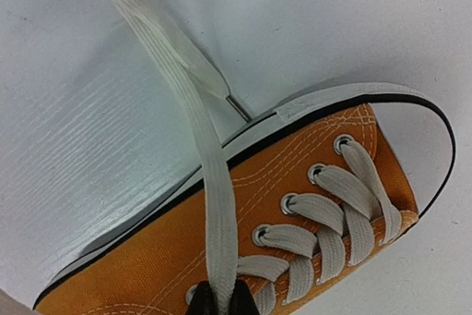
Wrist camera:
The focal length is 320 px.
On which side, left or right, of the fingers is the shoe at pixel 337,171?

right

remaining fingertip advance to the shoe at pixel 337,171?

4.5 centimetres

